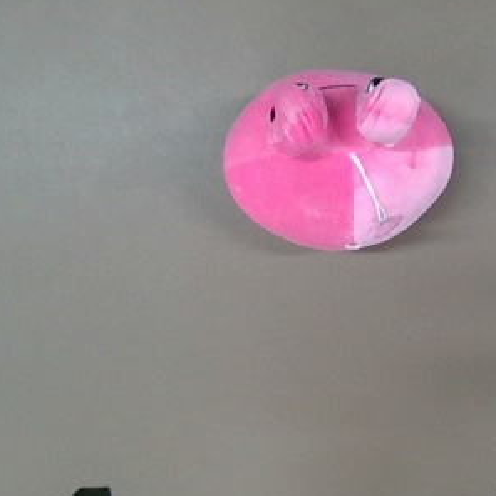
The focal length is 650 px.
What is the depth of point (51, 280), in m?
0.64
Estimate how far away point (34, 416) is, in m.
0.66
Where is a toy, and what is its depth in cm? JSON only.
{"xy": [337, 155], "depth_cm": 47.4}
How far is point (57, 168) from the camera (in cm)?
62.1
